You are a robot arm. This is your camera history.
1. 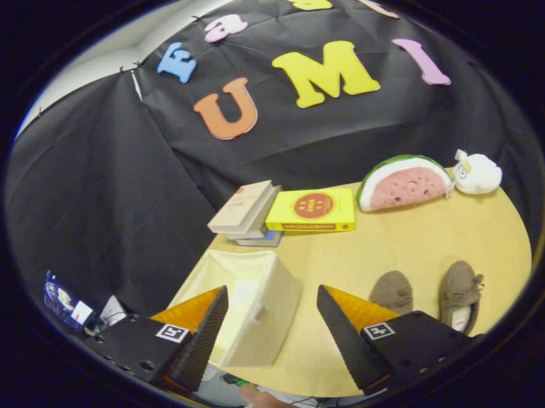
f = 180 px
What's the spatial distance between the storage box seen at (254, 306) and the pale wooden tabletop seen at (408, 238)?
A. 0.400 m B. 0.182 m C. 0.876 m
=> A.
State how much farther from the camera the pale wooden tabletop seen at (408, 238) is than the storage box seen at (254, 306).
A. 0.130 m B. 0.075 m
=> A.
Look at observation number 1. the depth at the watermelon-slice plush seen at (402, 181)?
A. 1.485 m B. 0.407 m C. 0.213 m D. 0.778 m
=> B.
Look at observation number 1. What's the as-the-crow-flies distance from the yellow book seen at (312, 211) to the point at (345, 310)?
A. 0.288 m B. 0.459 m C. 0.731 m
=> B.
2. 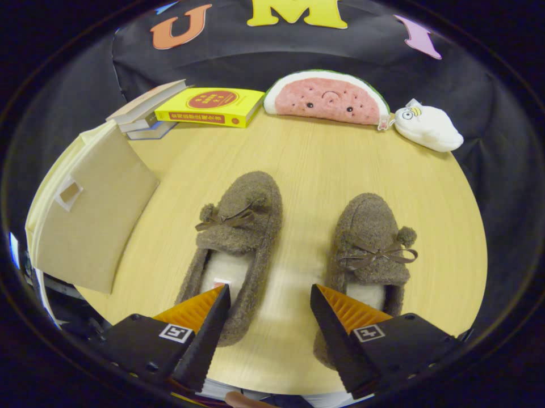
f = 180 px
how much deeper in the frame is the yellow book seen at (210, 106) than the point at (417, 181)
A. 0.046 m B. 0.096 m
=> B.
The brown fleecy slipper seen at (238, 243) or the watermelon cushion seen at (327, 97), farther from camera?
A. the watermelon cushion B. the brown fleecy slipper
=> A.
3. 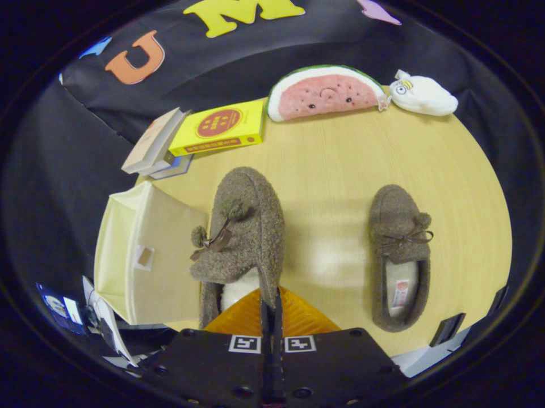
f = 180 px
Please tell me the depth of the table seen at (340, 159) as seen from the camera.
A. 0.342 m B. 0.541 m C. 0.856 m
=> A.
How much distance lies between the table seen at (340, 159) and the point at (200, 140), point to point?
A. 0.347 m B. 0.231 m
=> A.
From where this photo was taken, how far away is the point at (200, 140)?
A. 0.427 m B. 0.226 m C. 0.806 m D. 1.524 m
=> A.
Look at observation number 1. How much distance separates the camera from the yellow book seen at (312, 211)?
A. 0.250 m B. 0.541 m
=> B.
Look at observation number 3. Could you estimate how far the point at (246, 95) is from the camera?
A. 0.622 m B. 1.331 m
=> A.
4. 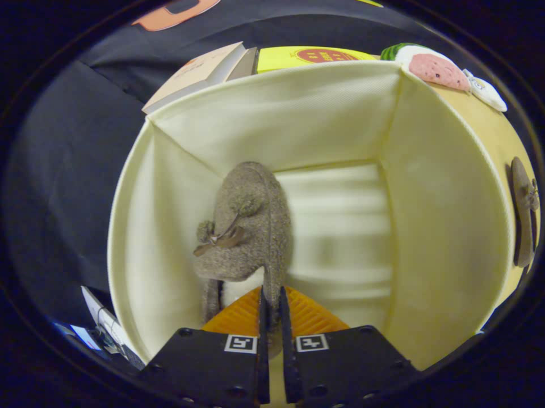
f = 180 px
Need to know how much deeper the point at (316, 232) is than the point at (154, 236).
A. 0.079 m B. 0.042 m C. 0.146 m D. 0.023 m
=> A.
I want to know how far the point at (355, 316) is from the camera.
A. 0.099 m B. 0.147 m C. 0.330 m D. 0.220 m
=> B.
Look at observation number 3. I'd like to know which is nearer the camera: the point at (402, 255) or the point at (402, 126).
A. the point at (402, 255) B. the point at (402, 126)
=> A.
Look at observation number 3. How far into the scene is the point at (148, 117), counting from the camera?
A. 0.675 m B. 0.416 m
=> A.
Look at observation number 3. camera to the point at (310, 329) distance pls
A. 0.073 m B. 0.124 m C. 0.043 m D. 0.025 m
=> A.
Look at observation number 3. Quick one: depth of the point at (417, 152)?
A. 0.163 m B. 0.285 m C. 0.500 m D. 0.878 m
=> B.
